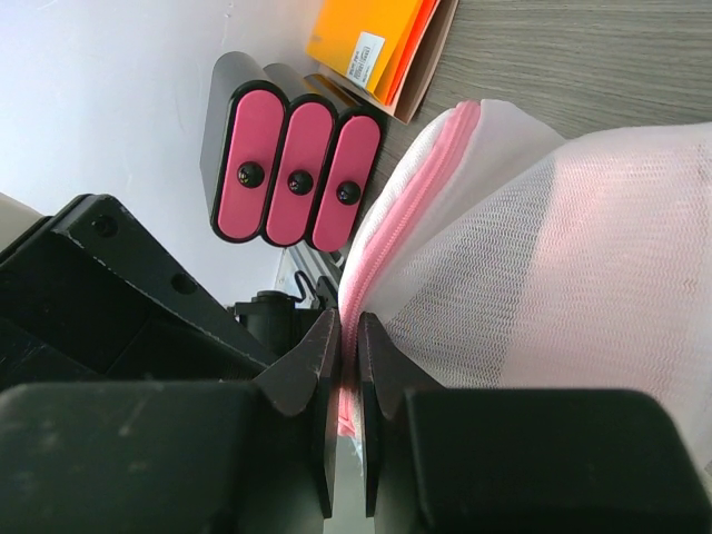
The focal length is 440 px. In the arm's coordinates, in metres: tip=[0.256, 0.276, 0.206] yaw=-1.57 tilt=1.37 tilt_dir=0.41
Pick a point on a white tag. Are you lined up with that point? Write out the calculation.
White tag: at (369, 45)
Where the gripper would land if lowered straight down: (667, 341)
Offset right in the image ~ -0.216 m
Offset up in the image ~ 0.330 m
Image right, in the arm's axes = (cos(yaw), sin(yaw)) = (cos(-1.57), sin(-1.57)) = (0.001, -1.000)
Image up, in the arm's axes = (-sin(yaw), cos(yaw)) = (1.000, 0.001)
Move = offset right * image right + offset up * image up = -0.216 * (0.001, -1.000) + 0.330 * (1.000, 0.001) = (0.330, 0.216) m
Goal = tip + move = (0.256, 0.276) + (0.330, 0.216) = (0.586, 0.492) m
Length of the move = sqrt(0.330**2 + 0.216**2) = 0.394 m
Lined up (within 0.02 m)? 0.394 >= 0.02, so no
